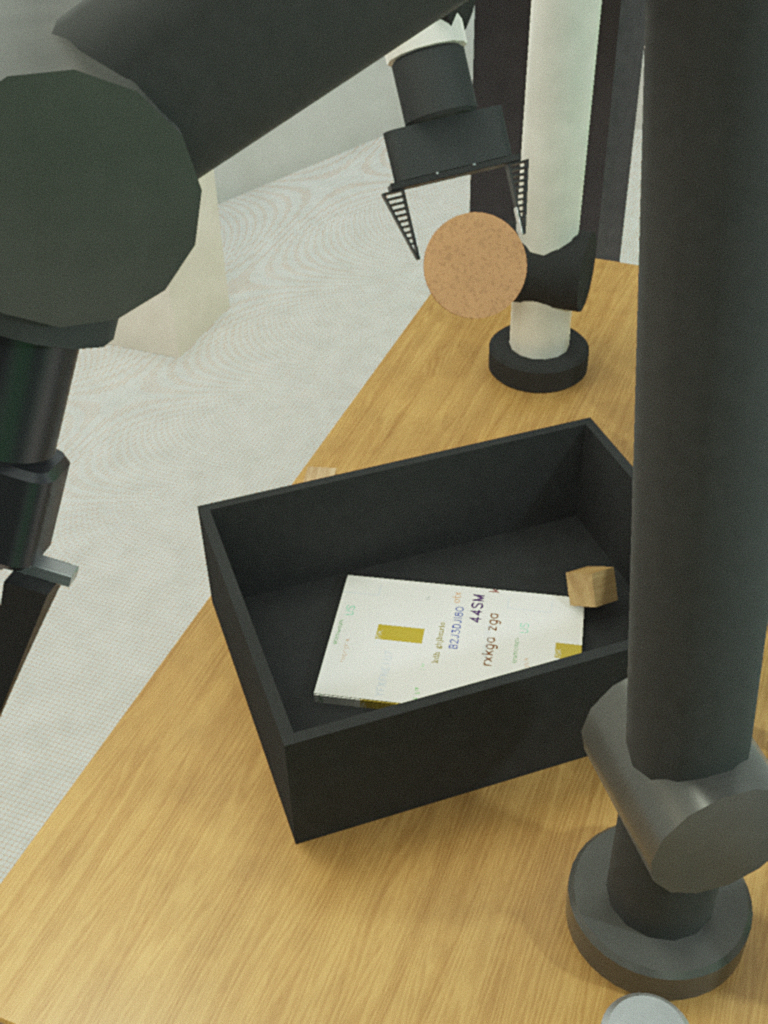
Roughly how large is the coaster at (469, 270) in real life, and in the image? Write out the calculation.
Real size ≈ 9.3 cm
Edges: (438, 302), (511, 228)
Size in pixels = √((511 - 438)² + (302 - 228)²) = 104 px
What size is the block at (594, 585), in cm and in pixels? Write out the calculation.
Real size ≈ 4.5 cm
Edges: (568, 589), (615, 583)
Size in pixels = √((615 - 568)² + (589 - 583)²) = 47 px
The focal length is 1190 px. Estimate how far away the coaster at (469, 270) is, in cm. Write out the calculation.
Depth = focal length × real size / size in pixels = 1190 × 9.3 / 104 = 106.4 cm
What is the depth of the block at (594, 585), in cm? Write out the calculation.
Depth = focal length × real size / size in pixels = 1190 × 4.5 / 47 = 113.9 cm
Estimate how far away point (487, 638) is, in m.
1.097
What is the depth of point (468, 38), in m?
4.462
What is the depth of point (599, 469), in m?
1.170
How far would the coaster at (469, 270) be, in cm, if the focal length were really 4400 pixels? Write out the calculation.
Depth = focal length × real size / size in pixels = 4400 × 9.3 / 104 = 393.5 cm
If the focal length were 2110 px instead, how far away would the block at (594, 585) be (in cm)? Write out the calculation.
Depth = focal length × real size / size in pixels = 2110 × 4.5 / 47 = 202.0 cm
